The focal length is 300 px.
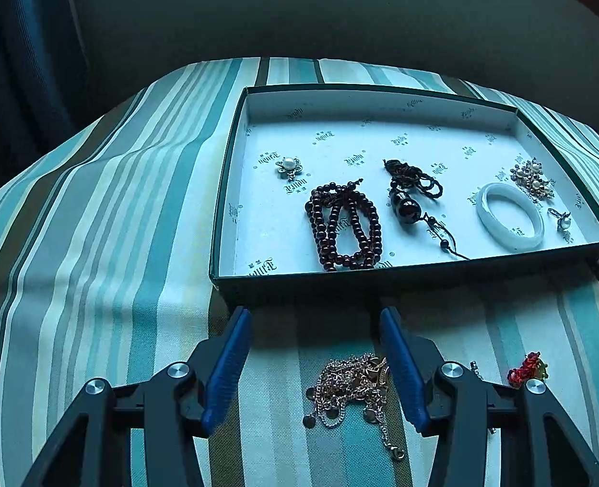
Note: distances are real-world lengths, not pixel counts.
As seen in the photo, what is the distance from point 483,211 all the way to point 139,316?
0.836 feet

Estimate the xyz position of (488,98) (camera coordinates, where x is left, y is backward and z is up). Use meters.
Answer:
(-0.332, -0.399, 0.261)

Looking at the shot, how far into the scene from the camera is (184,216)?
0.685 feet

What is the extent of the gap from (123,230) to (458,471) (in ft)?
0.79

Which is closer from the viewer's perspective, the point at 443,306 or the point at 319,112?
the point at 443,306

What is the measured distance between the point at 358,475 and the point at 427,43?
0.83 meters

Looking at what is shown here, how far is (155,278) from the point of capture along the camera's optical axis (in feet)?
0.58

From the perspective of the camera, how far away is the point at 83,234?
19.9 cm

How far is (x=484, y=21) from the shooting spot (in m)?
0.48

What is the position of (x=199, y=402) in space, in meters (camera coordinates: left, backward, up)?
(0.028, -0.069, -0.043)

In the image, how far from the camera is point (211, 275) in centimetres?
13.6

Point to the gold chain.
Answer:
[355,391]

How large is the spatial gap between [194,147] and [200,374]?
0.24m

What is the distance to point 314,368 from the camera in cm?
14.6

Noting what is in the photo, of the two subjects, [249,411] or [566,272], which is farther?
[566,272]

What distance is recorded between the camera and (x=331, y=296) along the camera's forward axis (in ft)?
0.52

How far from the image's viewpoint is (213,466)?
113 mm

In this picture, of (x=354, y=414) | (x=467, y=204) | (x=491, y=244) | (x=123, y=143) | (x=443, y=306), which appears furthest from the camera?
(x=123, y=143)
